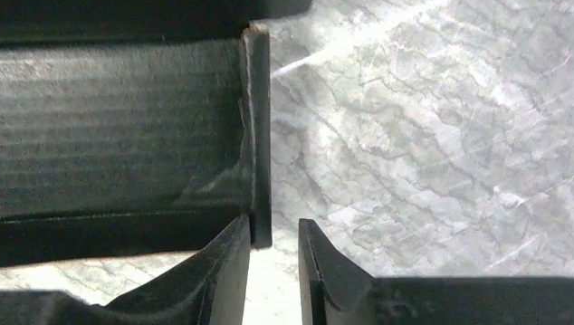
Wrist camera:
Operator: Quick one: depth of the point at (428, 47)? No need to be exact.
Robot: about 0.16 metres
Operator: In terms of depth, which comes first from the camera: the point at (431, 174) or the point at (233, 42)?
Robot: the point at (233, 42)
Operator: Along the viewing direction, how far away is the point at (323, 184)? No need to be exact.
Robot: about 0.17 metres
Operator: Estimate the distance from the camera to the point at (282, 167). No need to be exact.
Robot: about 0.17 metres
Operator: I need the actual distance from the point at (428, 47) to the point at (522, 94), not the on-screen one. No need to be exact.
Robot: about 0.05 metres
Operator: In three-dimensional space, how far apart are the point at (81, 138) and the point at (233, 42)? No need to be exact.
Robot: about 0.07 metres
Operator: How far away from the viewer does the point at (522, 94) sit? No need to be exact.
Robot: about 0.17 metres
